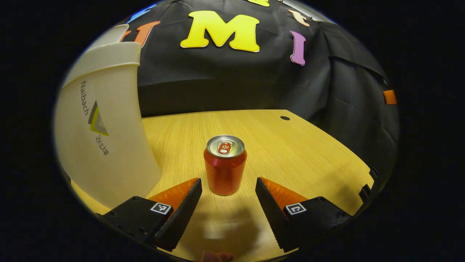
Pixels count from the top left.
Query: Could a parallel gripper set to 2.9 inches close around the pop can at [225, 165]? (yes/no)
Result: yes
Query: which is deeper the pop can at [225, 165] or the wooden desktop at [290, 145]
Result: the wooden desktop
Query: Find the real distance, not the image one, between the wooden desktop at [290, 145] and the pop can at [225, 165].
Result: 27.4 centimeters
